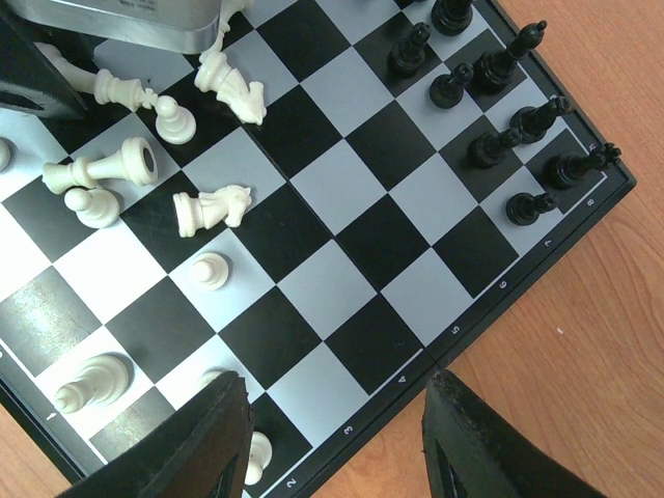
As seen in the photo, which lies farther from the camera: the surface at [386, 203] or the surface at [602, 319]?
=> surface at [602, 319]
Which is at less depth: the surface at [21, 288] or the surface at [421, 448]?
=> surface at [21, 288]
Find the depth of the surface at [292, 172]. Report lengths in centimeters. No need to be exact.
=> 18
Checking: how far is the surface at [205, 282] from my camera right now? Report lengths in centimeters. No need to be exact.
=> 17
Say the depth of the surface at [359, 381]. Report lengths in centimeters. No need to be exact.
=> 18
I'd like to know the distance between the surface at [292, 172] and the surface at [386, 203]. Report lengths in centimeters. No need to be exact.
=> 4
